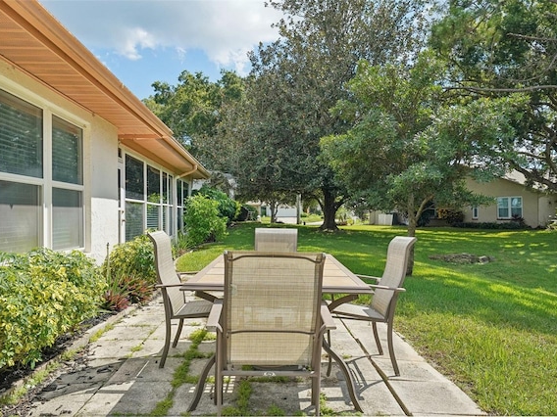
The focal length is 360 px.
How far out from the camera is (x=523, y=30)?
44.0 feet

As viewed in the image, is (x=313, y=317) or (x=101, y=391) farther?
(x=101, y=391)

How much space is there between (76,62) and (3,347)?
2355 mm

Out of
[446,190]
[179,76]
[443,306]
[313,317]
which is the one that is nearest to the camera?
[313,317]

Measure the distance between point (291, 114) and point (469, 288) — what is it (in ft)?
39.6

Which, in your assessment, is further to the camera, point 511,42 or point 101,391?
point 511,42

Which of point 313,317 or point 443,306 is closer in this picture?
point 313,317

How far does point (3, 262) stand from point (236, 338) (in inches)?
88.9

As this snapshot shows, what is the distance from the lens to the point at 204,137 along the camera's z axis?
74.5ft

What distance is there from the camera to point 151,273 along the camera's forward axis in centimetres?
581

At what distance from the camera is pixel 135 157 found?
307 inches

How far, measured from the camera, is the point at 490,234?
789 inches

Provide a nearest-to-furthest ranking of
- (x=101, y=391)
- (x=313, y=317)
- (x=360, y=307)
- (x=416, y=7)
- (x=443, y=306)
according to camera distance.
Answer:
(x=313, y=317) → (x=101, y=391) → (x=360, y=307) → (x=443, y=306) → (x=416, y=7)

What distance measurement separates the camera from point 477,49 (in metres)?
14.2

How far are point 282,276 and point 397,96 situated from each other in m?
6.35

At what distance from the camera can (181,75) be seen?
30066mm

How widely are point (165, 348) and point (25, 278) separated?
1.21 m

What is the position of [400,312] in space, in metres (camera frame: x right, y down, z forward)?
(1.65, 1.41, 4.87)

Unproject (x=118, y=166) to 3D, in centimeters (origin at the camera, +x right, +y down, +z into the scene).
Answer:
(-278, -72, 639)

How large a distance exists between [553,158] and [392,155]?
1740 centimetres

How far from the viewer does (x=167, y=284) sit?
3.18m

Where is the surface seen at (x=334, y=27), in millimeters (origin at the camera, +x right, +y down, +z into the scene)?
(2586, -8268, 16522)

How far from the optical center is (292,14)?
56.3 feet
